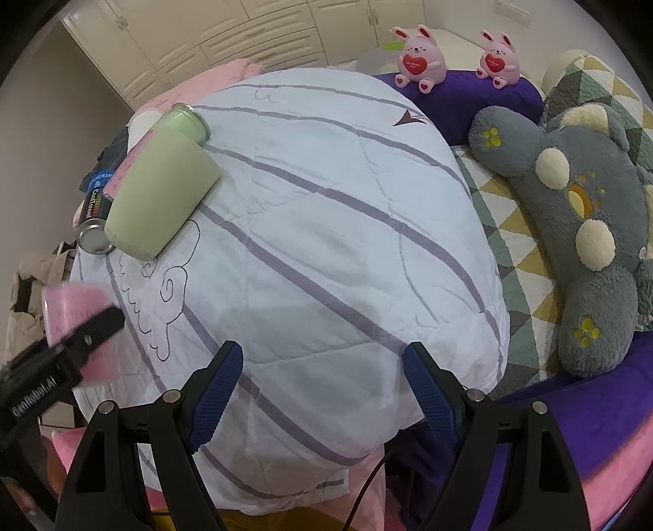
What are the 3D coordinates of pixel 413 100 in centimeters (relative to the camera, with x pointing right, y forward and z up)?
(20.3, 42.9, 39.8)

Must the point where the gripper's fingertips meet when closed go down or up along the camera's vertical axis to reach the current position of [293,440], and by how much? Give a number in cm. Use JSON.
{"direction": "down", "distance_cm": 5.0}

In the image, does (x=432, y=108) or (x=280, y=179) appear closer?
(x=280, y=179)

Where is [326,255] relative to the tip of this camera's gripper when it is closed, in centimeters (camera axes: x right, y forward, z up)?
(0.1, 1.9, 5.1)

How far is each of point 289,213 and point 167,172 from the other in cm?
10.4

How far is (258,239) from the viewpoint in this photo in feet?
0.549

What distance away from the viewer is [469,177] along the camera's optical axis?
50.4 centimetres

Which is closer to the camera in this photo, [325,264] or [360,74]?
[325,264]

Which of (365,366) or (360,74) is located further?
(360,74)

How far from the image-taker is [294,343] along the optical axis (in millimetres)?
134

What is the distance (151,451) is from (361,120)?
12.92 inches

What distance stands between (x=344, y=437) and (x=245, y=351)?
7.5 cm

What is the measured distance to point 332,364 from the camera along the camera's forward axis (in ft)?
0.412

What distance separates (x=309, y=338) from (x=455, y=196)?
13.2 centimetres

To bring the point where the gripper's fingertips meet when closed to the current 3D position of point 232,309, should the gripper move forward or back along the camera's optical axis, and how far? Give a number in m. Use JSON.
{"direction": "forward", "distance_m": 0.023}

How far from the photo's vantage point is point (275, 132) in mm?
213

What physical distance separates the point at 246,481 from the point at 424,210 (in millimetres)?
203

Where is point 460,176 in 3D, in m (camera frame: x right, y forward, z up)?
(0.104, 0.159, 0.078)

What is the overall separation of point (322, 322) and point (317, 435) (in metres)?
0.062

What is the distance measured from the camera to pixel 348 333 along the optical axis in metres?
0.129

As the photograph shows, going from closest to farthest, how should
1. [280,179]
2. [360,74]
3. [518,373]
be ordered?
[280,179]
[360,74]
[518,373]

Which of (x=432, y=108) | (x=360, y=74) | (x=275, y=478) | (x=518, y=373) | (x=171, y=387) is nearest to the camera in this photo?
(x=275, y=478)

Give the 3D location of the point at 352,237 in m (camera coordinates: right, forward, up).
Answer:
(0.018, 0.148, 0.025)

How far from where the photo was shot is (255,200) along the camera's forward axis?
0.600 ft

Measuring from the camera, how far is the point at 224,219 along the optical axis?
185 mm

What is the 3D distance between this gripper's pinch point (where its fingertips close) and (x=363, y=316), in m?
0.027

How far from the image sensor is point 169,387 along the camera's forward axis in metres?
0.145
